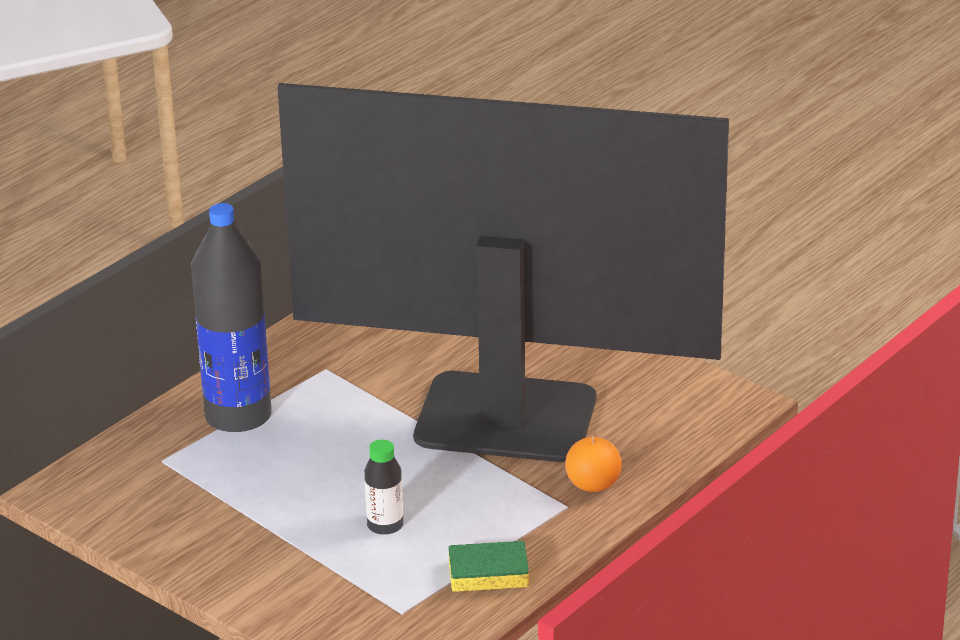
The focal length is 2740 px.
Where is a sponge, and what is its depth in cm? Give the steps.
Position in the image: (488, 566)
Edge pixels: (450, 568), (527, 563)
Span in pixels = sqrt((527 - 450)^2 + (568 - 563)^2) = 77 px
Actual span ≈ 9.2 cm
Depth = focal length * actual span / span in pixels = 2740 * 9.2 / 77 = 327.4 cm
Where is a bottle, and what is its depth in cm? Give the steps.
Position in the image: (230, 326)
Edge pixels: (196, 320), (264, 314)
Span in pixels = sqrt((264 - 196)^2 + (320 - 314)^2) = 68 px
Actual span ≈ 8.6 cm
Depth = focal length * actual span / span in pixels = 2740 * 8.6 / 68 = 346.5 cm
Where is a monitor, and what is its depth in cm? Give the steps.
Position in the image: (506, 242)
Edge pixels: (289, 262), (722, 296)
Span in pixels = sqrt((722 - 289)^2 + (296 - 262)^2) = 434 px
Actual span ≈ 55.5 cm
Depth = focal length * actual span / span in pixels = 2740 * 55.5 / 434 = 350.4 cm
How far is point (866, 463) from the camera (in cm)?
325.7
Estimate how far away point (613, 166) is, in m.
3.326
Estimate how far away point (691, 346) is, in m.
3.447
